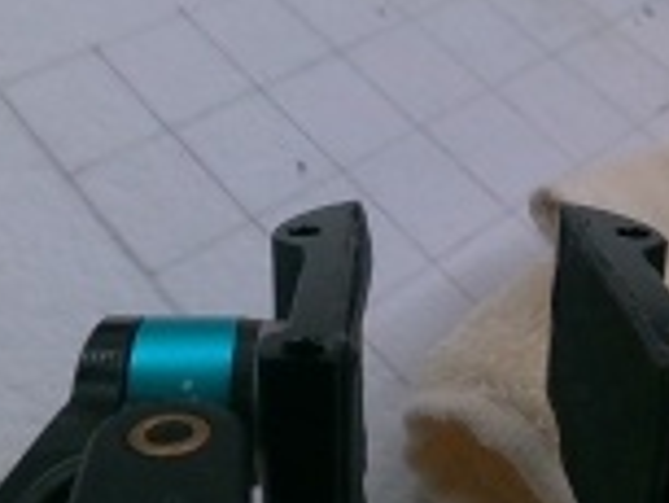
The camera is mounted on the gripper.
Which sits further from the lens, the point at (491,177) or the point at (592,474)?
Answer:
The point at (491,177)
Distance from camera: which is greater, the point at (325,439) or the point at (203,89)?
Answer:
The point at (203,89)
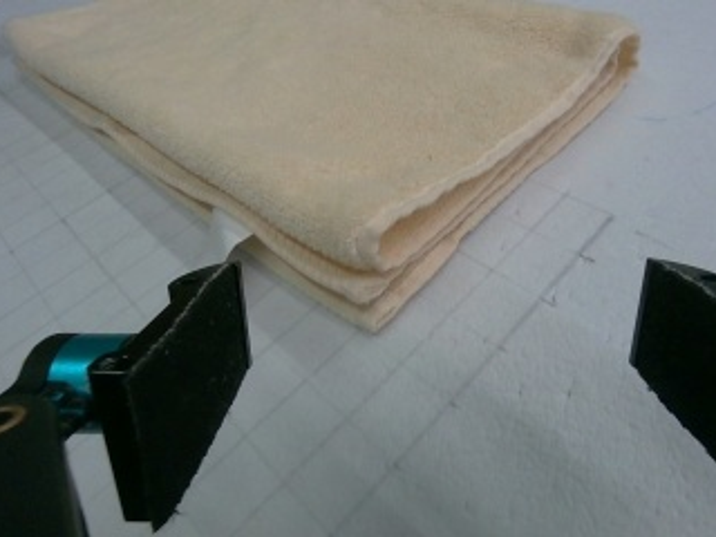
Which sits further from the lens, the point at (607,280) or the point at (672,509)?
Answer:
The point at (607,280)
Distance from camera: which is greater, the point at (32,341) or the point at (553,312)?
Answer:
The point at (32,341)
